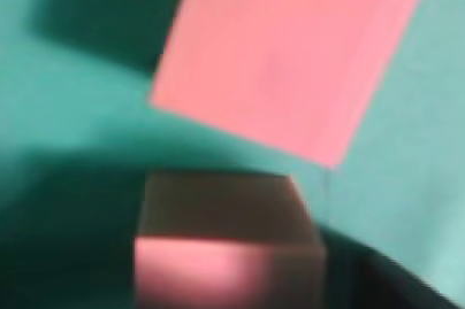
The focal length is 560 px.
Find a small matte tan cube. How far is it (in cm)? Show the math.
Position in the image: (230, 254)
Endpoints: (135, 280), (321, 290)
Size in pixels = √((321 − 135)² + (290 − 280)²) = 186 px
Actual size ≈ 2.9 cm
Depth = focal length × actual size / size in pixels = 560 × 2.9 / 186 = 8.7 cm
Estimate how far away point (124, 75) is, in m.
0.11
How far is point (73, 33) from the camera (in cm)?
10.7
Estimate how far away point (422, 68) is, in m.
0.11
